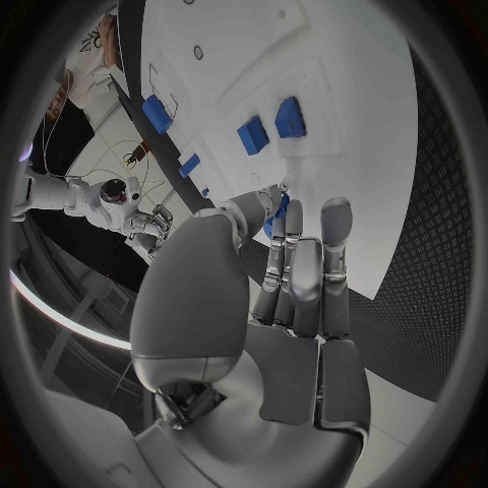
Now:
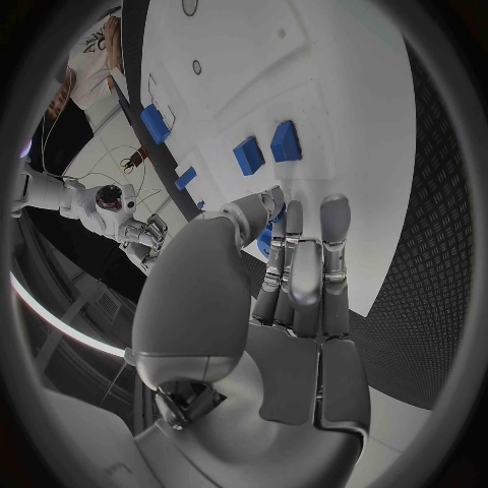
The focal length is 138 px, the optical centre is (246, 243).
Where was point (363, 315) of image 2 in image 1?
[370, 298]
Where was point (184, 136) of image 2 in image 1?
[187, 123]
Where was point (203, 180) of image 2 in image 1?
[207, 166]
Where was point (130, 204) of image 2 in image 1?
[135, 196]
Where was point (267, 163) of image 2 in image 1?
[272, 142]
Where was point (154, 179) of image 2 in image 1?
[157, 172]
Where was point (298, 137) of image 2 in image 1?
[302, 113]
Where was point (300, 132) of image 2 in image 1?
[304, 108]
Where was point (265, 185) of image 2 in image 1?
[269, 166]
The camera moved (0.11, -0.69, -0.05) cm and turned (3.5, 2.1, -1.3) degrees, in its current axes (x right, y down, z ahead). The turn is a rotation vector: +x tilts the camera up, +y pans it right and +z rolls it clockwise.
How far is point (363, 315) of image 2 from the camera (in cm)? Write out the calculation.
In image 1: (370, 298)
Lens distortion: too large to triangulate
Depth by eye ≈ 13.7 cm
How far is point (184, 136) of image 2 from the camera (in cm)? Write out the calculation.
In image 1: (187, 123)
Lens distortion: too large to triangulate
Depth by eye ≈ 18.2 cm
